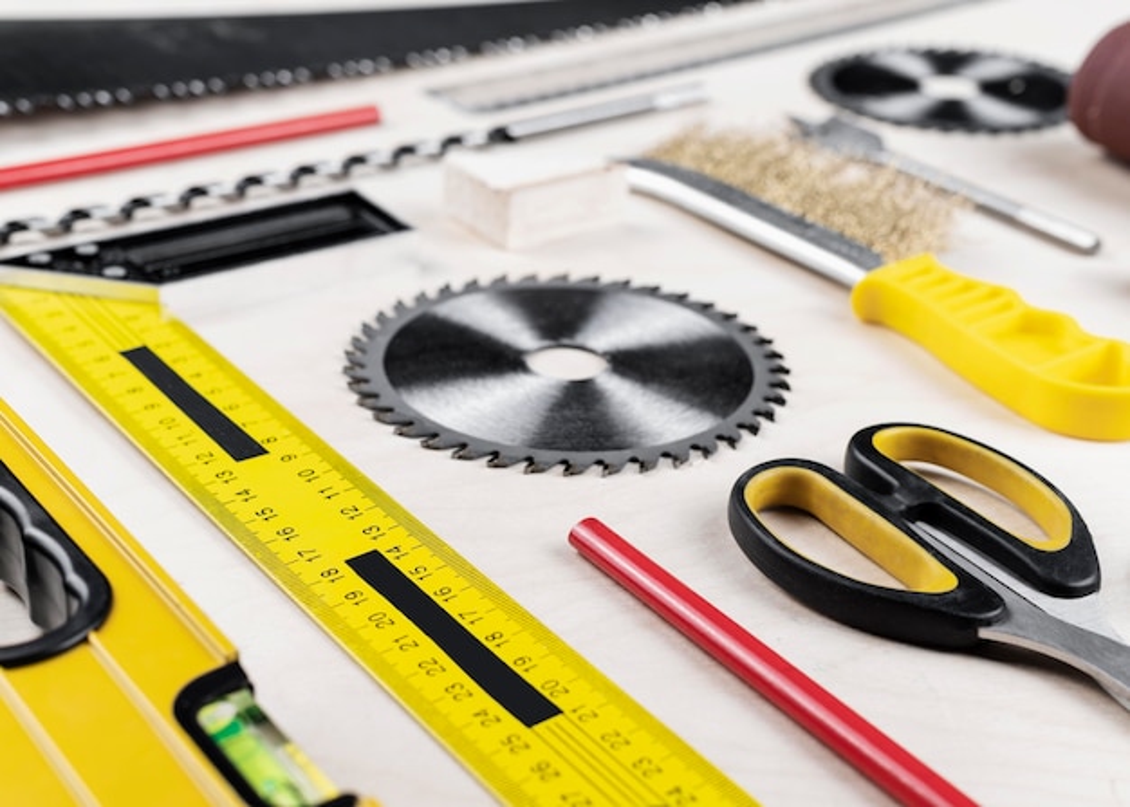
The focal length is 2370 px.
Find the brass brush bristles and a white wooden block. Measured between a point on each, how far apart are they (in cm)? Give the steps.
Brass brush bristles: pixel (820, 186), depth: about 66.8 cm
White wooden block: pixel (533, 195), depth: about 64.3 cm
Offset in the image plane: about 8.1 cm
Depth offset = 66.8 - 64.3 = 2.5 cm
Distance = sqrt(offset in the image plane^2 + depth offset^2) = sqrt(8.1^2 + 2.5^2) = 8.5 cm
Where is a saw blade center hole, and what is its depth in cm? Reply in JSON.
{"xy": [565, 363], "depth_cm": 58.4}
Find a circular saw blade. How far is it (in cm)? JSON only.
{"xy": [565, 412], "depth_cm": 55.8}
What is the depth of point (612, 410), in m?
0.560
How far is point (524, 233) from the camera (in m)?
0.646
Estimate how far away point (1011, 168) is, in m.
0.725
